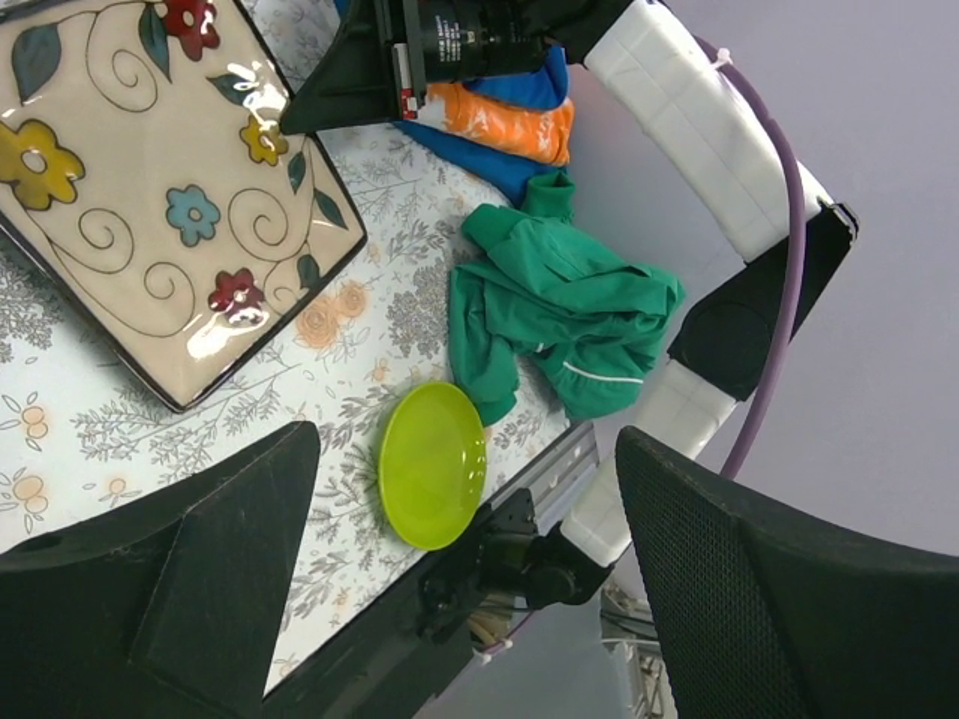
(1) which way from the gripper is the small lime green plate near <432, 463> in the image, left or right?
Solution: Left
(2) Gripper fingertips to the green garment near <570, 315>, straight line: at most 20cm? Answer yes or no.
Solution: No
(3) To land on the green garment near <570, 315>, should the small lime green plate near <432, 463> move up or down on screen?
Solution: Up
